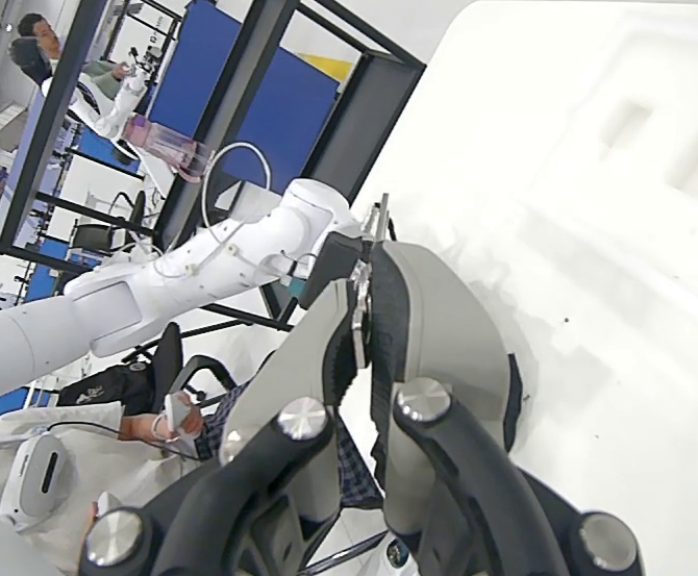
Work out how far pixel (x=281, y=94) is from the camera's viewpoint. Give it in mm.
2169 mm
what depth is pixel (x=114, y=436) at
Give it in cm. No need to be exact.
103 cm
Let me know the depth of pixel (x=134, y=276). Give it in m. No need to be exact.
0.62 m
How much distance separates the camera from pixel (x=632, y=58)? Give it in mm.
421 mm
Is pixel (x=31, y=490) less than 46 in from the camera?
yes
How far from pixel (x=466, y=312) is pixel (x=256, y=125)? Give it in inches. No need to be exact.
90 in
